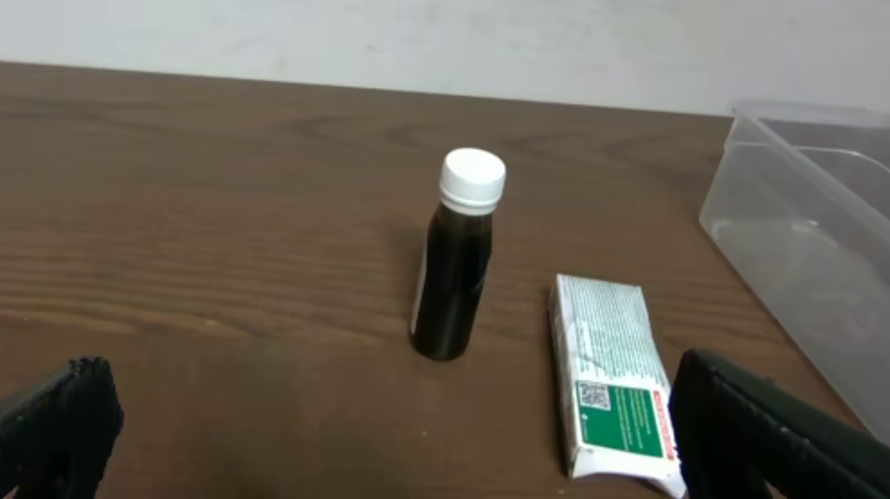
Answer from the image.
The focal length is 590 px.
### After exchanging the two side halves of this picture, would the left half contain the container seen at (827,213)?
Yes

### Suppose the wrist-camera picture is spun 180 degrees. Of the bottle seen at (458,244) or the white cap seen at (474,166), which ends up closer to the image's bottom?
The white cap

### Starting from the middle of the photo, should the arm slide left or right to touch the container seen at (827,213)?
Right

